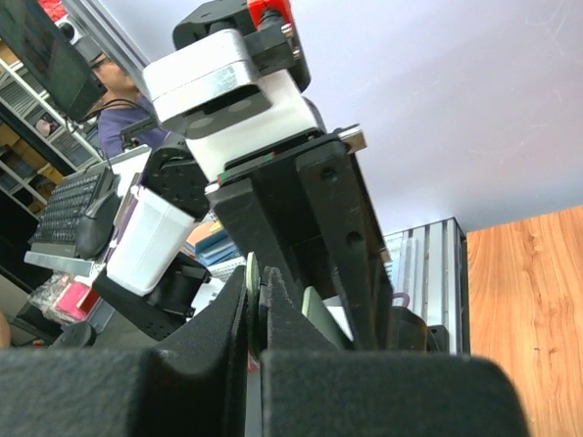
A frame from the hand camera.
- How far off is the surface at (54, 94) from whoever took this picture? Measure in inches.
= 26.8
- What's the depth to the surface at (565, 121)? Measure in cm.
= 54.7
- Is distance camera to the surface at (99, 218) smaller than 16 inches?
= no
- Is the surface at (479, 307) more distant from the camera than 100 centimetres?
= no
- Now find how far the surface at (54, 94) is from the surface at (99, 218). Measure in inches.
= 11.4
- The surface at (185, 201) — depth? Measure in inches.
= 12.7
